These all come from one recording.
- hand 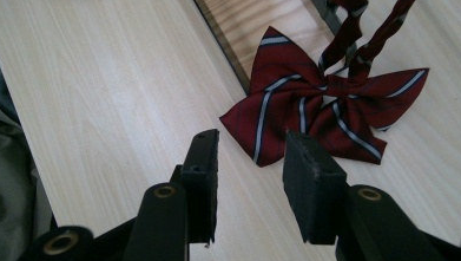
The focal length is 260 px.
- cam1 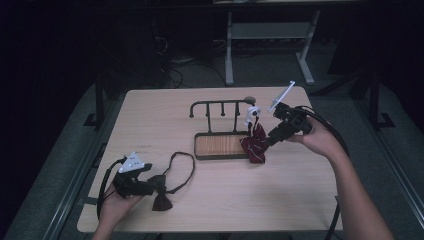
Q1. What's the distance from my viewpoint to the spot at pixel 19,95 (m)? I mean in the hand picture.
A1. The spot at pixel 19,95 sits about 0.278 metres away.

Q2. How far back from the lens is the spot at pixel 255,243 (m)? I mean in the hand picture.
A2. It's roughly 0.234 metres from the lens.

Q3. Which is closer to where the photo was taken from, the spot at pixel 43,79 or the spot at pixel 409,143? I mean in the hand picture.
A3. That's the spot at pixel 409,143.

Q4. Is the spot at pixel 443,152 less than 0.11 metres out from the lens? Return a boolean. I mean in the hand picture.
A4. False

